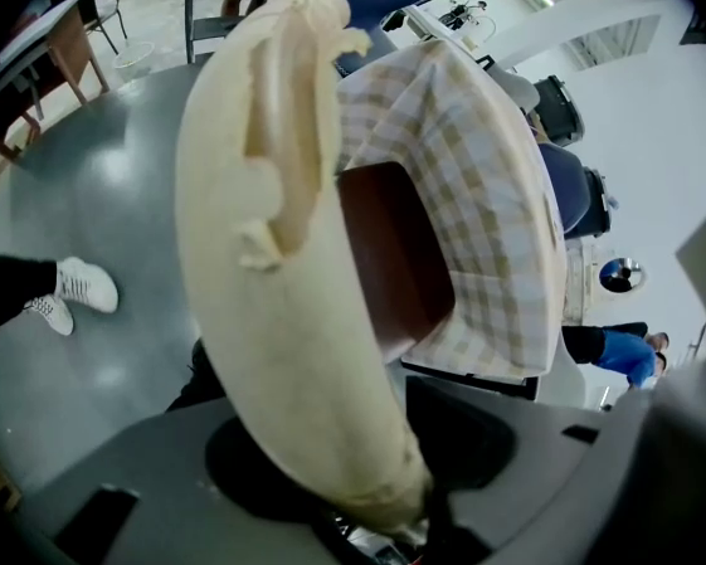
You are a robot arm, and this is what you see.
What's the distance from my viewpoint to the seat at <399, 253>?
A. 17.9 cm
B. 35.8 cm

B.

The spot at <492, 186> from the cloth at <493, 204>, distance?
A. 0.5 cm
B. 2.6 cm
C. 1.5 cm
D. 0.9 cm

B.

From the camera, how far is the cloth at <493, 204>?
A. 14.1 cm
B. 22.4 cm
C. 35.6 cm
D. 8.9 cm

B.

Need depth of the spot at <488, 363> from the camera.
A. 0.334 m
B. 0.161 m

A.

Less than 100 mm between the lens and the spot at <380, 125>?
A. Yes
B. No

B.

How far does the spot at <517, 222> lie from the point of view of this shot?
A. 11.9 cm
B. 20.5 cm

B.

